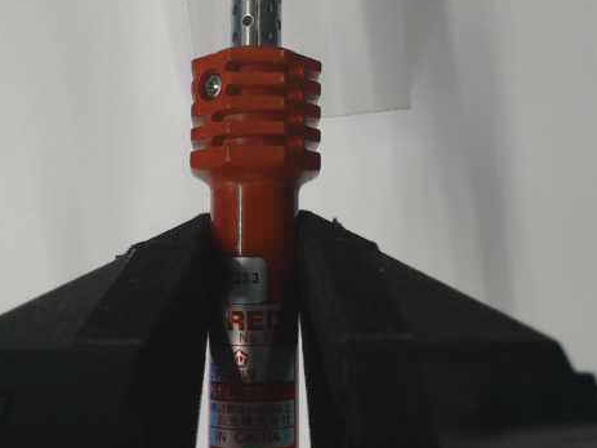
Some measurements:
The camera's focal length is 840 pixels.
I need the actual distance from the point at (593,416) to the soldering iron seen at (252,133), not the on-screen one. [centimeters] 8.6 cm
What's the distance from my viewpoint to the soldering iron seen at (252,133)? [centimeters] 14.7 cm
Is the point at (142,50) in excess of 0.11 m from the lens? yes
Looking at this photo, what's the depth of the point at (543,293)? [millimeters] 243 mm
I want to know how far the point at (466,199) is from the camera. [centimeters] 23.7 cm
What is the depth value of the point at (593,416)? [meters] 0.075 m
